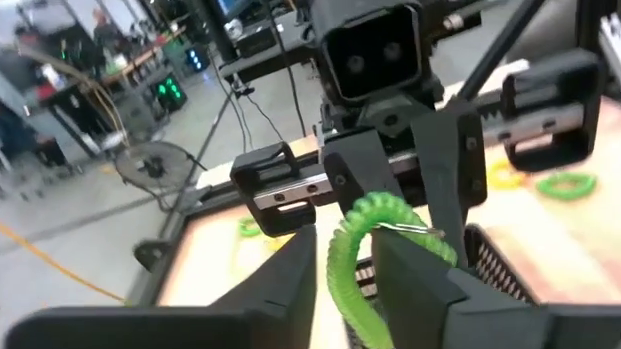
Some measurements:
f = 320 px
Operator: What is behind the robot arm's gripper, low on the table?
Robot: A black mesh-sided basket is on the table behind the gripper.
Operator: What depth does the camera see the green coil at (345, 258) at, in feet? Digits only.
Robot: 0.3
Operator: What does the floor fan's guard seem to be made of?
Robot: Thin metal wire
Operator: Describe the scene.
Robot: A wrist camera looks over a pale tabletop where another black robot arm and gripper are close by, along with a bright green ribbed loop. More green and yellow ring-like items lie on the table. In the blurry background there is a grey floor with a fan, cables, desks and a computer with green lights.
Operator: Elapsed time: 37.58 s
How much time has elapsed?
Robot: 37.58 s
